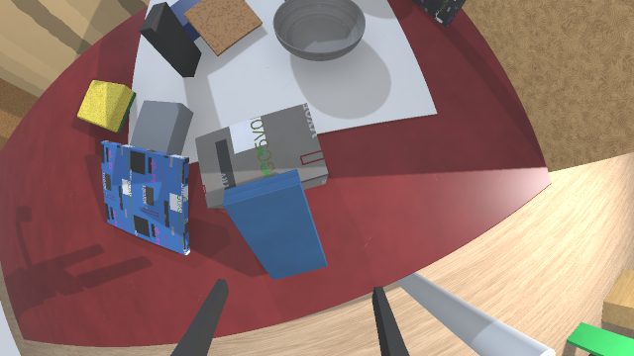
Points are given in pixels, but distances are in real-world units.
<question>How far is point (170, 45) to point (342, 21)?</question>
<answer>21.6 centimetres</answer>
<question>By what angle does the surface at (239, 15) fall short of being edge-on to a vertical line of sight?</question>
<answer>58 deg</answer>
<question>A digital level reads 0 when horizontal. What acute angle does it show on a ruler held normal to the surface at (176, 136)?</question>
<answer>1 deg</answer>
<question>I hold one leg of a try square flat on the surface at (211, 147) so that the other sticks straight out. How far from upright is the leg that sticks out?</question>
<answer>0 deg</answer>
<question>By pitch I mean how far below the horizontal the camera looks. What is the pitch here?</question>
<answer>82 deg</answer>
